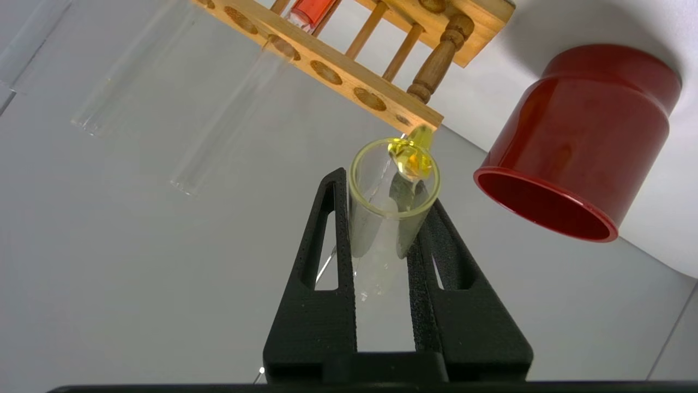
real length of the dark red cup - 11.3 cm
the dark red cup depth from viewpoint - 17.4 cm
